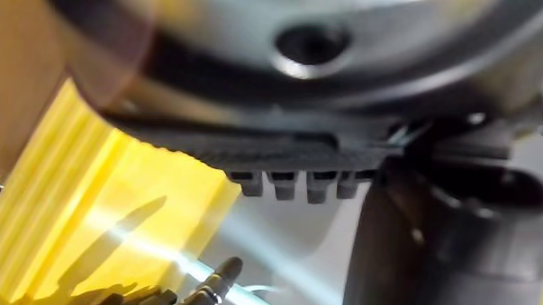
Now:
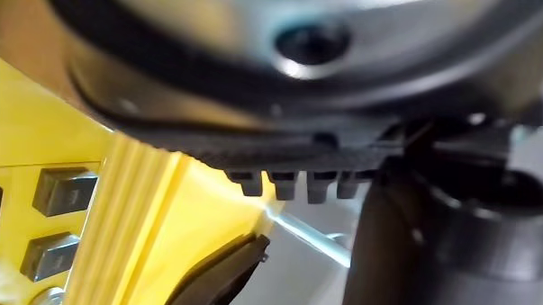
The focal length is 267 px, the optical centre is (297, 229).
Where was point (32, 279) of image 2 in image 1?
out of view
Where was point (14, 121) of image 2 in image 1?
out of view
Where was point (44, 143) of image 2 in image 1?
out of view
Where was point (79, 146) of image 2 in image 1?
out of view
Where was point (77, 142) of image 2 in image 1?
out of view
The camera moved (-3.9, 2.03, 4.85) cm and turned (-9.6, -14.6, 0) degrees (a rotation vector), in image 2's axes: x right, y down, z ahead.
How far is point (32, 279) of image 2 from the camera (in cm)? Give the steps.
Same point in image 1: out of view, so can't triangulate
Depth by eye ≈ 74.2 cm
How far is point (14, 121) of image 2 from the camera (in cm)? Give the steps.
Same point in image 1: out of view, so can't triangulate
Depth by eye ≈ 51.9 cm
